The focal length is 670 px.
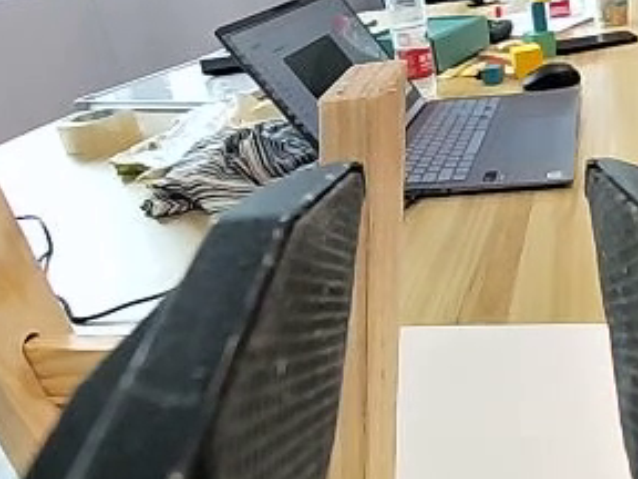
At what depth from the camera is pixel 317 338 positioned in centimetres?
8.0

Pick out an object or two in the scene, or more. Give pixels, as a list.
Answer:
- legs (362, 338)

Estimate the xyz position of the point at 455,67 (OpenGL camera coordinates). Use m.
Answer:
(0.257, 0.330, -1.252)

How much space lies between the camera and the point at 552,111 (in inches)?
34.70

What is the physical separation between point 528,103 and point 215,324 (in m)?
0.95

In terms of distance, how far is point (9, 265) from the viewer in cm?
25.3

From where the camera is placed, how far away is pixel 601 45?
45.28 inches

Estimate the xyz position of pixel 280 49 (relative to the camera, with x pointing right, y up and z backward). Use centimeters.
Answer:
(-4.8, 23.2, -83.0)

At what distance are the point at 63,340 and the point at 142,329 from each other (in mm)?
208

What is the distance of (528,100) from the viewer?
0.95 metres

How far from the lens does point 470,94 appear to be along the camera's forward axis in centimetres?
105.2

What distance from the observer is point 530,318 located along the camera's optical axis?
0.49 m

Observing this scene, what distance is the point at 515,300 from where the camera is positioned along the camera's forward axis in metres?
0.52
